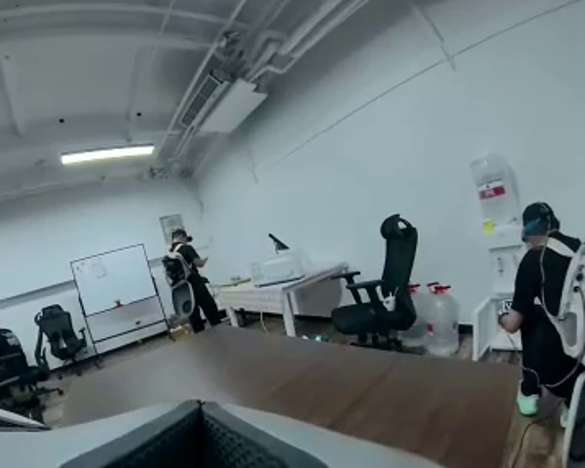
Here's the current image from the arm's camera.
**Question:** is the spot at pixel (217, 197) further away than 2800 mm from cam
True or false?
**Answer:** true

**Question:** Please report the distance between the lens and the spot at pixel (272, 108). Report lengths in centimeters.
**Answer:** It's about 301.2 cm away.

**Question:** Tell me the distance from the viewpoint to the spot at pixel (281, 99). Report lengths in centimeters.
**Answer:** The camera is 290.3 cm from the spot at pixel (281, 99).

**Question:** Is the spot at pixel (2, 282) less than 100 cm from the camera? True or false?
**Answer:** false

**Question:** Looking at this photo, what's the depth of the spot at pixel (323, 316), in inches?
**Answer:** It's 112.0 in away.

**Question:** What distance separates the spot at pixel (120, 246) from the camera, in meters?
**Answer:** Roughly 3.386 m.

